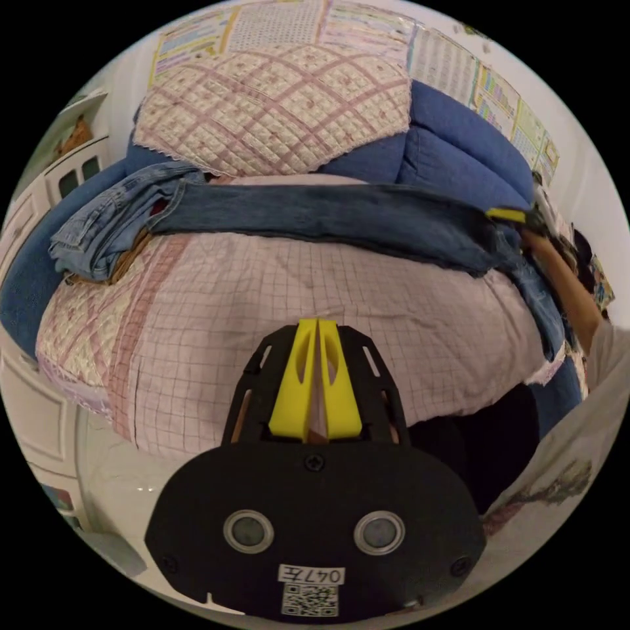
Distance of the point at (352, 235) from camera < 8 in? nope
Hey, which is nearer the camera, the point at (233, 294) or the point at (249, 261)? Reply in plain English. It's the point at (233, 294).
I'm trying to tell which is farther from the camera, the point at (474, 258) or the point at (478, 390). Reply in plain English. The point at (474, 258) is the more distant one.
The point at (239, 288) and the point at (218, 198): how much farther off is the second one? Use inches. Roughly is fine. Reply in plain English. Roughly 5 in.
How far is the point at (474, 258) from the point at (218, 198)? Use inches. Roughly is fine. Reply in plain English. It comes to 29 in.
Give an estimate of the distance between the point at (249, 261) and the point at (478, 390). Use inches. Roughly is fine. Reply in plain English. 18 in or so.
